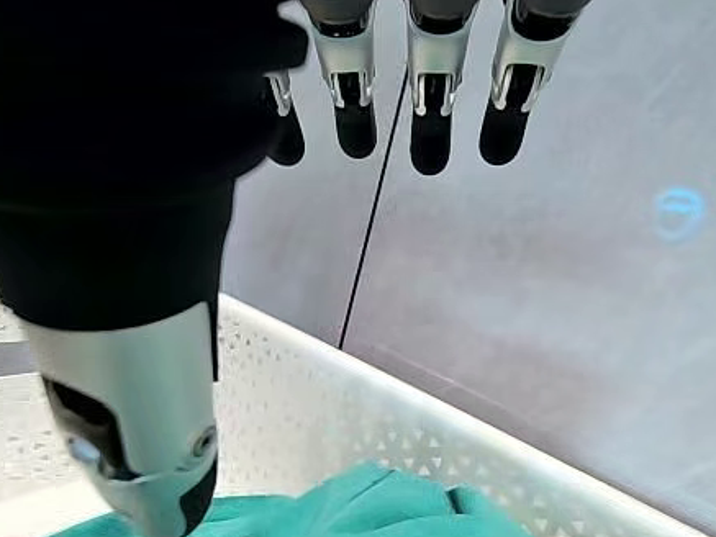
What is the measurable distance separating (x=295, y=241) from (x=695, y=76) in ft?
1.587

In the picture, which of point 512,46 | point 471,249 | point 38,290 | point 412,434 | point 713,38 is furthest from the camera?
point 471,249

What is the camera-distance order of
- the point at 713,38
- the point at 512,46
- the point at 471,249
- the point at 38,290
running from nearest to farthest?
the point at 38,290, the point at 512,46, the point at 713,38, the point at 471,249

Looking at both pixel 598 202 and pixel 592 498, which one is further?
pixel 598 202

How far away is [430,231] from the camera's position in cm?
58.5

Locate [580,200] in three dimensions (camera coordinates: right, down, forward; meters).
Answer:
(0.208, -0.062, 0.475)

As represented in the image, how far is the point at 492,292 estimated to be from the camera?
1.767 feet

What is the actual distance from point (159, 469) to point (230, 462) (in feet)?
0.934

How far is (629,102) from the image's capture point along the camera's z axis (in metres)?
0.446

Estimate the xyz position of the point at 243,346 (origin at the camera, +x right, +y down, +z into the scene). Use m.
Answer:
(-0.070, 0.049, 0.321)

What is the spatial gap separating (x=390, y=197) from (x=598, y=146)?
235 mm

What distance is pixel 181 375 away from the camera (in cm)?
6.7

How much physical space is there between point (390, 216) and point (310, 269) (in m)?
0.153

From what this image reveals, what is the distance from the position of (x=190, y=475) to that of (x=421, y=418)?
17.3 centimetres

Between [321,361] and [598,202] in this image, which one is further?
[598,202]

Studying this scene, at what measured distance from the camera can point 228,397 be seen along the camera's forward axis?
1.091 ft

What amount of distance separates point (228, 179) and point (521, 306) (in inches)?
19.53

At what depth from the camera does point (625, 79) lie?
0.447m

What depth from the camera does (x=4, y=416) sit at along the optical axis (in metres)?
0.269

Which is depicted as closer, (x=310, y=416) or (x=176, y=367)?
(x=176, y=367)

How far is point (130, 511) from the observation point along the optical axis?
75 mm

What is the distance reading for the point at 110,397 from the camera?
2.52 inches

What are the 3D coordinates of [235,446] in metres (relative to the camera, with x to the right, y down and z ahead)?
(-0.079, 0.115, 0.329)
